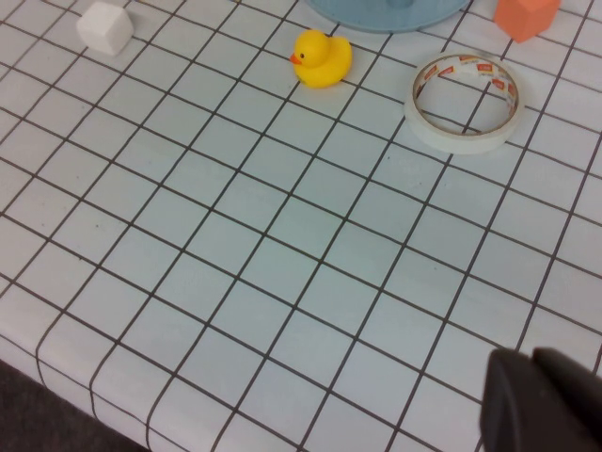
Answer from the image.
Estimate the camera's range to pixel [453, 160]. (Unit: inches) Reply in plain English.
The distance between the lens and pixel [453, 160] is 17.8 inches.

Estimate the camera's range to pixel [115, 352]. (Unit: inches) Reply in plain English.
The distance between the lens and pixel [115, 352] is 15.7 inches.

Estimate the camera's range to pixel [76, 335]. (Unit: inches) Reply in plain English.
The distance between the lens and pixel [76, 335] is 15.9 inches.

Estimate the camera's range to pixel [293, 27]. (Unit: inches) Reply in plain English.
The distance between the lens and pixel [293, 27] is 20.8 inches.

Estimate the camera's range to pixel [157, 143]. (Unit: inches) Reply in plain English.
The distance between the lens and pixel [157, 143] is 18.8 inches.

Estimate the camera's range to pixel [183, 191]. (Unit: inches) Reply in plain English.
The distance between the lens and pixel [183, 191] is 17.9 inches.

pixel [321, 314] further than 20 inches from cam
no

